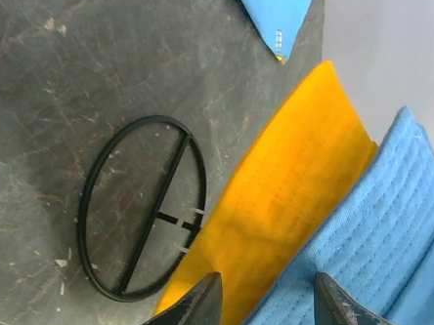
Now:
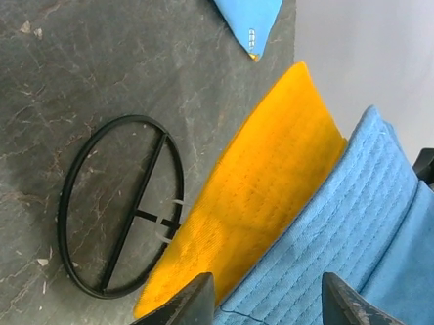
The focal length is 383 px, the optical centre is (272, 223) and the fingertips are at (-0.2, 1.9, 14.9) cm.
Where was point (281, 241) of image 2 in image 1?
[301, 254]
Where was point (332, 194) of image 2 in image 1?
[359, 204]
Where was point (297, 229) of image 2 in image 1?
[319, 242]
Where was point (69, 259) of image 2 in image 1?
[88, 260]
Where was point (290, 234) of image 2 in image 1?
[311, 247]
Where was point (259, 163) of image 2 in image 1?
[281, 169]
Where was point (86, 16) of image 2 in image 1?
[111, 13]
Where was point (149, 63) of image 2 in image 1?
[173, 63]
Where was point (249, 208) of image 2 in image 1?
[269, 218]
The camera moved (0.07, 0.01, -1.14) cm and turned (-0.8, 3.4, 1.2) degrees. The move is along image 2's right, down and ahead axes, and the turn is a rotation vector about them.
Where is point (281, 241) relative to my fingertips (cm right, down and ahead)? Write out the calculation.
Match in image 1: (301, 254)
Lens distortion: small
Without the rotation = (301, 254) rotated by (0.8, -3.4, -1.2) degrees = (279, 248)
Shift in y = 248 - 241 = 7 px, too small to triangulate
Depth by eye ≈ 16.8 cm
Right of the camera = (x - centre x) · depth / focal length = (281 - 272) · 16.8 / 383 = 0.4 cm
Down from the camera = (y - centre y) · depth / focal length = (241 - 223) · 16.8 / 383 = 0.8 cm
Offset = (right, down, depth) - fingertips = (0.4, 0.8, 16.8) - (-0.2, 1.9, 14.9) = (0.6, -1.1, 1.9) cm
Between the fingers? no
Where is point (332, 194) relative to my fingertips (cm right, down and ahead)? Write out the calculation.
Match in image 1: (359, 204)
Lens distortion: small
Without the rotation = (359, 204) rotated by (0.8, -3.4, -1.2) degrees = (335, 197)
Shift in x = 335 - 332 = 3 px, too small to triangulate
Depth by eye ≈ 18.0 cm
Right of the camera = (x - centre x) · depth / focal length = (332 - 272) · 18.0 / 383 = 2.8 cm
Down from the camera = (y - centre y) · depth / focal length = (194 - 223) · 18.0 / 383 = -1.4 cm
Offset = (right, down, depth) - fingertips = (2.8, -1.4, 18.0) - (-0.2, 1.9, 14.9) = (3.0, -3.3, 3.1) cm
Between the fingers? no
